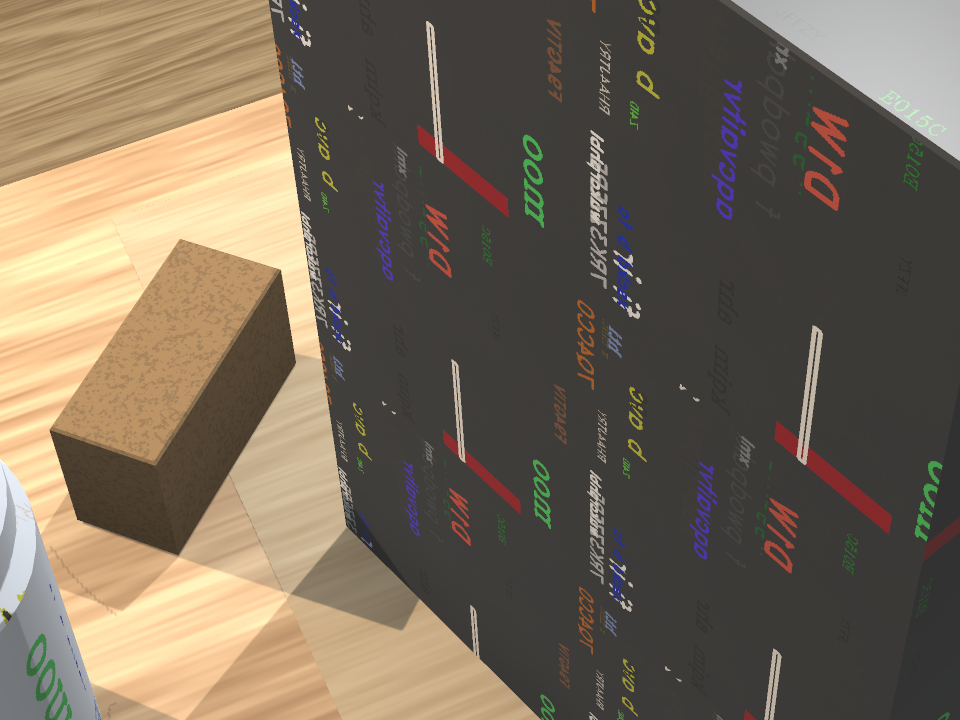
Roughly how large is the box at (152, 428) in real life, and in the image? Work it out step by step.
True span ~ 9.3 cm
Endpoints: (93, 525), (255, 262)
Apparent span = sqrt((255 - 93)**2 + (525 - 262)**2) = 309 px
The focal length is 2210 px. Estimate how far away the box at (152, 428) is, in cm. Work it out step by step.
Depth = focal length * true span / apparent span = 2210 * 9.3 / 309 = 66.5 cm
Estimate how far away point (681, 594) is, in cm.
50.2
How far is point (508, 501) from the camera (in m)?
0.55
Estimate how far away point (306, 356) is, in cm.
71.1
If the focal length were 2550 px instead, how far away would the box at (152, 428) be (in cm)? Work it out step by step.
Depth = focal length * true span / apparent span = 2550 * 9.3 / 309 = 76.7 cm
